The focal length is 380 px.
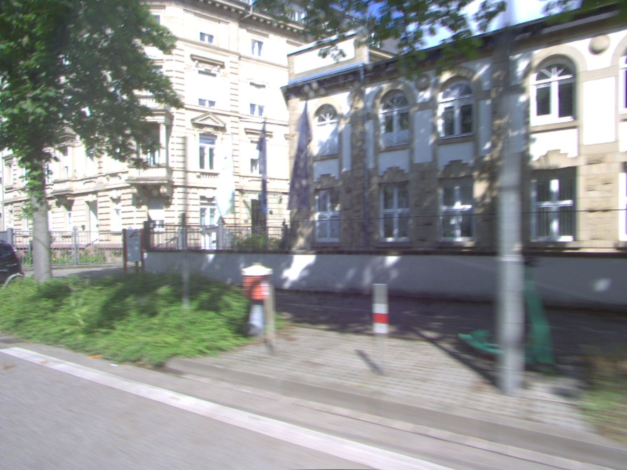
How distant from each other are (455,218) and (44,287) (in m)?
12.3

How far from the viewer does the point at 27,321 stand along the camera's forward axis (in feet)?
24.2

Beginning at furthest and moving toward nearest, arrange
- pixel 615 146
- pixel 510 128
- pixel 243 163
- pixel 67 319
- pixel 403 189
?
1. pixel 243 163
2. pixel 403 189
3. pixel 615 146
4. pixel 67 319
5. pixel 510 128

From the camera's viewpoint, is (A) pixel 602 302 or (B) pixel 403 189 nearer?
(A) pixel 602 302

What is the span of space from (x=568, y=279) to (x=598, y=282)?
457 millimetres

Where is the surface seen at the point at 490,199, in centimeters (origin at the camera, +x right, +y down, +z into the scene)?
(616, -117, 1305)

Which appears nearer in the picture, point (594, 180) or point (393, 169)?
point (594, 180)

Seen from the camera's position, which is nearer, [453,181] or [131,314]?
[131,314]

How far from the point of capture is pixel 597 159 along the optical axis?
1132 centimetres

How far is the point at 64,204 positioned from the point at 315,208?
21.8 meters

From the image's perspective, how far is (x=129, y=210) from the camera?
24455 mm

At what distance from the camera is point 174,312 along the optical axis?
5.83m

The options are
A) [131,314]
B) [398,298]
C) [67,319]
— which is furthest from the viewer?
[398,298]

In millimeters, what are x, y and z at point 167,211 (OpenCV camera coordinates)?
(-8867, -1388, 24017)

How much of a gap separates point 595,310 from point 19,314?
10.5 metres

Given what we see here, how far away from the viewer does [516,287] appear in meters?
3.45

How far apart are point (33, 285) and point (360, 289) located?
7487mm

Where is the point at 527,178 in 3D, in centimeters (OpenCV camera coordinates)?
(711, -182, 1241)

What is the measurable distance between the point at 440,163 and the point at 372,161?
280 cm

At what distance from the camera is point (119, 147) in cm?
1140

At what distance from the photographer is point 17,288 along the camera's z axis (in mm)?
9347

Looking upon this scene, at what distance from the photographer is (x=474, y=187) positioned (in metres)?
13.5

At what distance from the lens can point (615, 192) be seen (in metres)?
11.1
